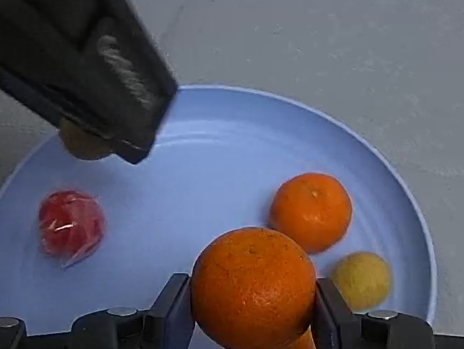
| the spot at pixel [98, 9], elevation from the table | 15.8 cm. |
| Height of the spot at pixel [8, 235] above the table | 1.8 cm. |
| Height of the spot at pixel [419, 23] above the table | 0.0 cm. |
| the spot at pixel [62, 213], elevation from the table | 2.5 cm. |
